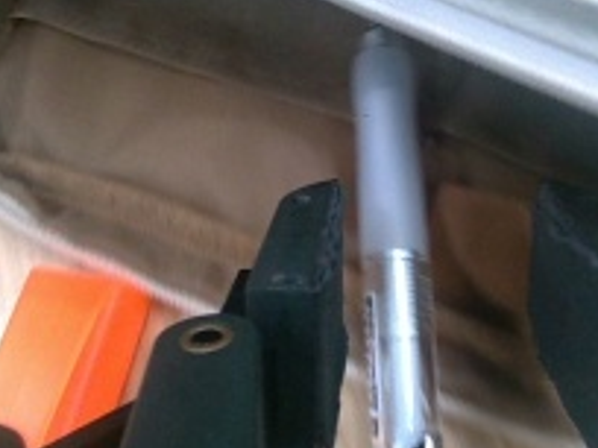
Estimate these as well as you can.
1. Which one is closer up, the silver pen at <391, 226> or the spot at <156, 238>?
The silver pen at <391, 226>
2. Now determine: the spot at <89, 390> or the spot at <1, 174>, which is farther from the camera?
The spot at <1, 174>
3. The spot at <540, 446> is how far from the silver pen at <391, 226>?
Around 54 millimetres
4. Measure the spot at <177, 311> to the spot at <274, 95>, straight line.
Around 52 millimetres
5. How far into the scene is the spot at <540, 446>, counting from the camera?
Around 113 millimetres
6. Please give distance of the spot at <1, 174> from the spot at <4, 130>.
Around 14 millimetres
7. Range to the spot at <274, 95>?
Around 147 millimetres
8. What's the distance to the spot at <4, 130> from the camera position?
Around 156 millimetres
